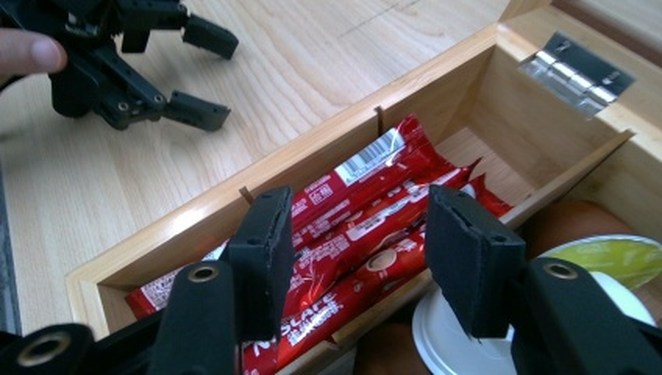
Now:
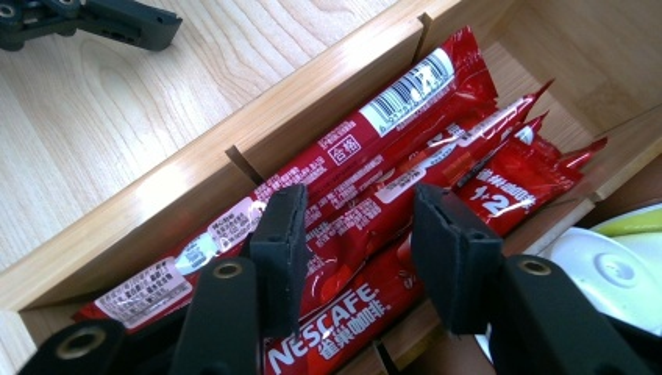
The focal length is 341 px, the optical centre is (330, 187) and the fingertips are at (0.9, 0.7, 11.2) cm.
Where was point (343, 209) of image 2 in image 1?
[321, 240]
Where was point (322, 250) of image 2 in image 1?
[303, 271]
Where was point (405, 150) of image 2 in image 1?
[369, 198]
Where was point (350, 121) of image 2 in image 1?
[327, 175]
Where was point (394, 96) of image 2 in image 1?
[359, 159]
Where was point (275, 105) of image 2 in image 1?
[275, 161]
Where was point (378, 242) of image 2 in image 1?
[344, 269]
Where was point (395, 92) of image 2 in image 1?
[360, 156]
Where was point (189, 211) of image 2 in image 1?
[211, 233]
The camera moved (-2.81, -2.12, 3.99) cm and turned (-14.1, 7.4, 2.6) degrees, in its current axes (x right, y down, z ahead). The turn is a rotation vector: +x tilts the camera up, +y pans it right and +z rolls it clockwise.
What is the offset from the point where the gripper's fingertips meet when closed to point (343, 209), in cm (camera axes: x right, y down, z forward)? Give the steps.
In image 1: (321, 240)
Lens distortion: small
Without the rotation = (321, 240) rotated by (14.1, -7.4, -2.6) degrees = (277, 157)
Parallax in x = 277 − 343 = -66 px
Pixels from centre = 277 − 330 = -53 px
Depth = (focal length × move right − pixels from centre × move ahead) / parallax = (341 × (-2.81) − (-53) × 3.99) / (-66) = (-958.21 − (-211.47)) / (-66) = -746.74 / (-66) = 11.3 cm
Right of the camera = (x − centre x) × depth / focal length = (343 − 330) × 11.3 / 341 = 0.4 cm
Down from the camera = (y − centre y) × depth / focal length = (209 − 187) × 11.3 / 341 = 0.7 cm
Offset = (right, down, depth) − fingertips = (0.4, 0.7, 11.3) − (0.9, 0.7, 11.2) = (-0.5, 0.0, 0.1) cm
Between the fingers? yes
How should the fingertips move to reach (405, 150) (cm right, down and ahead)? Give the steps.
In image 1: (369, 198)
Lens distortion: small
Without the rotation = (369, 198) rotated by (14.1, -7.4, -2.6) degrees = (323, 112)
Parallax in x = 323 − 405 = -82 px
Pixels from centre = 323 − 330 = -7 px
Depth = (focal length × move right − pixels from centre × move ahead) / parallax = (341 × (-2.81) − (-7) × 3.99) / (-82) = (-958.21 − (-27.93)) / (-82) = -930.28 / (-82) = 11.3 cm
Right of the camera = (x − centre x) × depth / focal length = (405 − 330) × 11.3 / 341 = 2.5 cm
Down from the camera = (y − centre y) × depth / focal length = (150 − 187) × 11.3 / 341 = -1.2 cm
Offset = (right, down, depth) − fingertips = (2.5, -1.2, 11.3) − (0.9, 0.7, 11.2) = (1.6, -1.9, 0.1) cm
Between the fingers? maybe
